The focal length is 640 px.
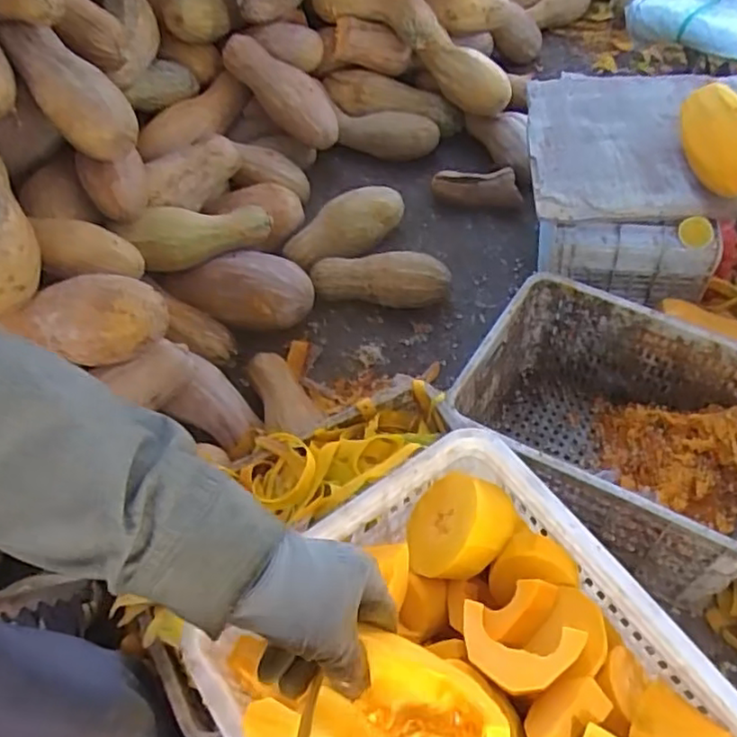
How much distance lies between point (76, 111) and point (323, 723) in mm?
1272

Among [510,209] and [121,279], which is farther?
[510,209]

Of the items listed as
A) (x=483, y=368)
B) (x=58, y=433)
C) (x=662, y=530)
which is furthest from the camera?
(x=483, y=368)

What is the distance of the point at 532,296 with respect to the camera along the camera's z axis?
1.24 m

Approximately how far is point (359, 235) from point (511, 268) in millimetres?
393

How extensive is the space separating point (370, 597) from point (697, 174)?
3.688 ft

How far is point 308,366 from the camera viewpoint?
5.037 ft

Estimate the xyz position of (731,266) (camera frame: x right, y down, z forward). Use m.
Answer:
(0.888, -0.246, 1.520)

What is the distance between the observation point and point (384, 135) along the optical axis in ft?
6.33

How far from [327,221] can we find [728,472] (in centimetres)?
108.4

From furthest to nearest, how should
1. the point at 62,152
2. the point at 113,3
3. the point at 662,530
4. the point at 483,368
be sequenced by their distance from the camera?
1. the point at 113,3
2. the point at 62,152
3. the point at 483,368
4. the point at 662,530

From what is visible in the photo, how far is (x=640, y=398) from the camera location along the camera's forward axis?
1.28m

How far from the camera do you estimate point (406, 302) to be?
1.57m

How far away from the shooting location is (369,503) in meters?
0.63

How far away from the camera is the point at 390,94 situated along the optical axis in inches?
74.76

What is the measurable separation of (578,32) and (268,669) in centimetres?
232.5

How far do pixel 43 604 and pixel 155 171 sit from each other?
0.99 metres

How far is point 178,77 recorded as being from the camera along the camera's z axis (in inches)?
73.15

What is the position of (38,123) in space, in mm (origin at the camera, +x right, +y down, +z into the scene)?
(-664, -490, 1432)

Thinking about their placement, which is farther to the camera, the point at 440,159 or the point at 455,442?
the point at 440,159

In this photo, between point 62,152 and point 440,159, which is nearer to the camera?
point 62,152

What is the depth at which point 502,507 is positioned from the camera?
643 millimetres

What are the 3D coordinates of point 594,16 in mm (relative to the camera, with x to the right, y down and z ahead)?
(764, -1168, 2203)
